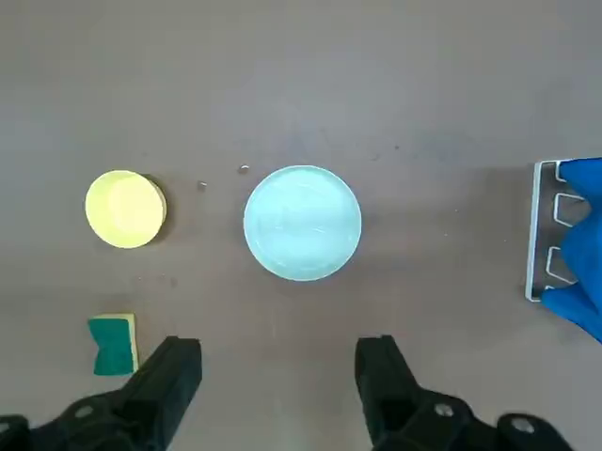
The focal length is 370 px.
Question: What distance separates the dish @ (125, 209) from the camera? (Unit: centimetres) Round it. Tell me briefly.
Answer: Looks like 58 centimetres.

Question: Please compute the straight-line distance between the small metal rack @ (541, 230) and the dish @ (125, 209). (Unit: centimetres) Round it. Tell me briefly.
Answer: About 66 centimetres apart.

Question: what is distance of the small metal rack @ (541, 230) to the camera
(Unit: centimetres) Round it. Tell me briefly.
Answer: Close to 57 centimetres.

